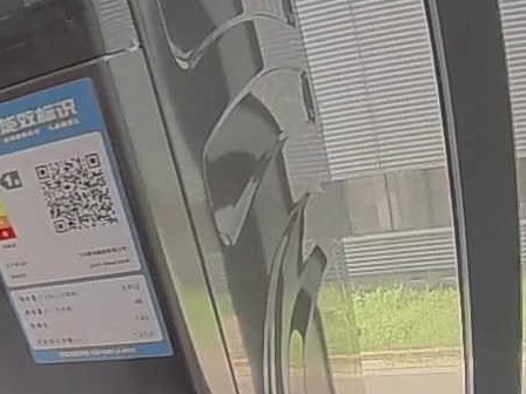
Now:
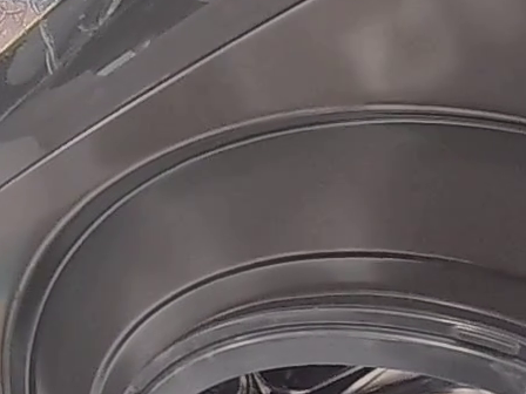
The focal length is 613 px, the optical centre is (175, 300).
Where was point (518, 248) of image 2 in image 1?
out of view
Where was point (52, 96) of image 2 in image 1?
out of view
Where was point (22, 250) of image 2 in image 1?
out of view
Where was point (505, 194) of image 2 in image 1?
out of view
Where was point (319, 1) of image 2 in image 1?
out of view
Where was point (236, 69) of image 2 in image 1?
out of view
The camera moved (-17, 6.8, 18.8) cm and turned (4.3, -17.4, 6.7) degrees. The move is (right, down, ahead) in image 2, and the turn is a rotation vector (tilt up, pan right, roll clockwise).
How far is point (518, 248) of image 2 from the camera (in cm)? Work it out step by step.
Same point in image 1: out of view, so can't triangulate
Estimated depth ≈ 16.7 cm
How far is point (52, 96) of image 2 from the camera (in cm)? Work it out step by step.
Same point in image 1: out of view, so can't triangulate
Estimated depth ≈ 21.9 cm
